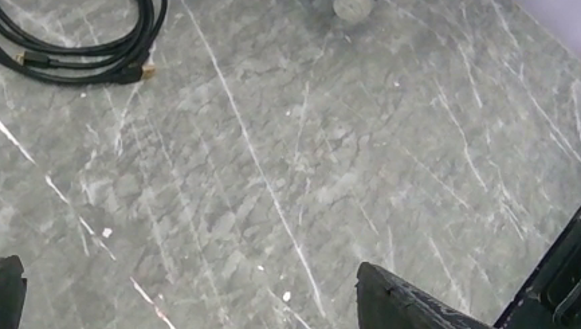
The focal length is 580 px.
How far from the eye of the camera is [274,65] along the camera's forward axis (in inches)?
21.83

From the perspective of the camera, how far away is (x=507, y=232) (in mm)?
561

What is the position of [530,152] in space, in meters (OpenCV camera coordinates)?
(0.242, -0.011, 0.631)

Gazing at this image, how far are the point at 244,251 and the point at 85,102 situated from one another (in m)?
0.175

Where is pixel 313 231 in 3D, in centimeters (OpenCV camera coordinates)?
(1.7, 5.5, 47.7)

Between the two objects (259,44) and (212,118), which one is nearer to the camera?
(212,118)

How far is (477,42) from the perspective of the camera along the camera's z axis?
0.693 meters

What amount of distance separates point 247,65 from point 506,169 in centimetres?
27.6

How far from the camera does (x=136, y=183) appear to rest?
436 millimetres

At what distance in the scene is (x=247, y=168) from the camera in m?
0.483

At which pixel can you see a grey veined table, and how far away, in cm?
(317, 149), 52.3 cm

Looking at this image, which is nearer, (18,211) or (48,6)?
(18,211)

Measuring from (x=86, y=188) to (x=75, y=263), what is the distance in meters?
0.060

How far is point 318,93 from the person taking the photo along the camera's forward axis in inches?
21.93

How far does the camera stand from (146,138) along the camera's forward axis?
0.459 metres

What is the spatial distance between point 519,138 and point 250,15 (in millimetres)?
305

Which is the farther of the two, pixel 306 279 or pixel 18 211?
pixel 306 279

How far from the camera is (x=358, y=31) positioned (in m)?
0.625
